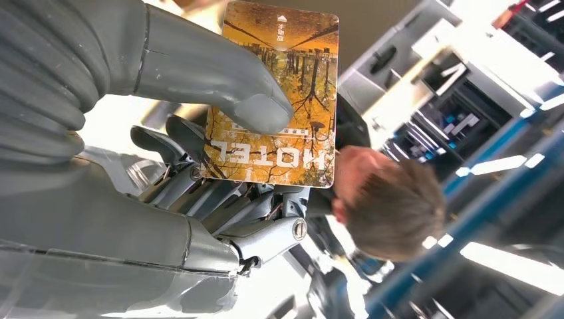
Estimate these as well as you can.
Prompt: How far from point <475, 222> is point <370, 48> in m? Answer in a sentence.
Response: The real-world distance between point <370, 48> and point <475, 222> is approximately 3.94 m.

Prompt: What depth does the camera see point <475, 222> at in m? Answer in a sentence.
Response: The distance between the camera and point <475, 222> comes out to 3.44 m.

Prompt: Estimate the distance from the camera to point <370, 48>. (in m) Answer in a sentence.
Response: Point <370, 48> has a depth from the camera of 0.33 m.

